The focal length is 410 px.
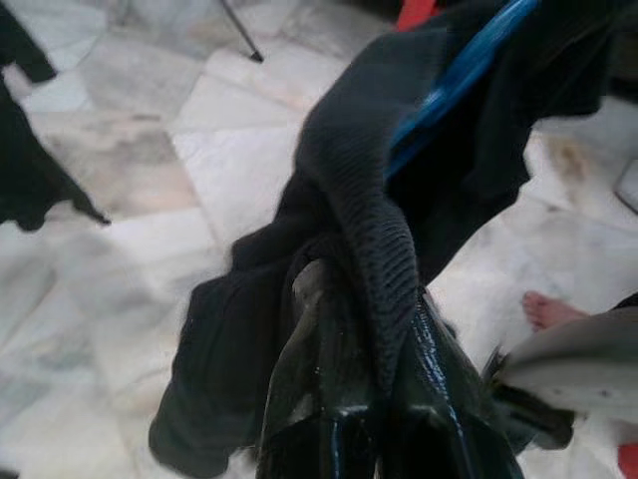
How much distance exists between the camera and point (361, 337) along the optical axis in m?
0.062

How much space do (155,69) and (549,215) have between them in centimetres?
111.1

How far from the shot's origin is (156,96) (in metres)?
1.049

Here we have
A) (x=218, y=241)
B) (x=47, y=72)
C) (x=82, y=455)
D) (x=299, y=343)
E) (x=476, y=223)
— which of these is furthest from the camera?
(x=218, y=241)

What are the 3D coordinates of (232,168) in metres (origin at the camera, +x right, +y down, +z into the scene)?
(-0.215, -0.165, 0.962)

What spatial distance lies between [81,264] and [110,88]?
1.661ft

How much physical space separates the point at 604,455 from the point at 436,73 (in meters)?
0.932

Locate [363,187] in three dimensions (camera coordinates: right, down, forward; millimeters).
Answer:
(7, -9, 72)

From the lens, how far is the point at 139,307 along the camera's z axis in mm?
778

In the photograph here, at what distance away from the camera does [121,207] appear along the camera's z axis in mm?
879

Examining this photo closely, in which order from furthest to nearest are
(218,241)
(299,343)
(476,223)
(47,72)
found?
(218,241) > (47,72) > (476,223) > (299,343)

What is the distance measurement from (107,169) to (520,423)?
935 mm

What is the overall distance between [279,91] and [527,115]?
104.7cm

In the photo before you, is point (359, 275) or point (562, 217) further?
point (562, 217)

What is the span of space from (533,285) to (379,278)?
0.966 m

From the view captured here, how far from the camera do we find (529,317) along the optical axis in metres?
0.868

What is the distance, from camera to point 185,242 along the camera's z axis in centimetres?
85.4

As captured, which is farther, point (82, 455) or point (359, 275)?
point (82, 455)

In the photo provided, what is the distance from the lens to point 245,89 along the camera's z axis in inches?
43.26

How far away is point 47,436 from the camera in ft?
2.135

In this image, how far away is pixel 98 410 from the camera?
0.677 m

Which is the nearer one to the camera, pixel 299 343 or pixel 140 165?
pixel 299 343

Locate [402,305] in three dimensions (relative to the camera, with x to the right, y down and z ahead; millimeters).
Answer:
(12, 11, 63)
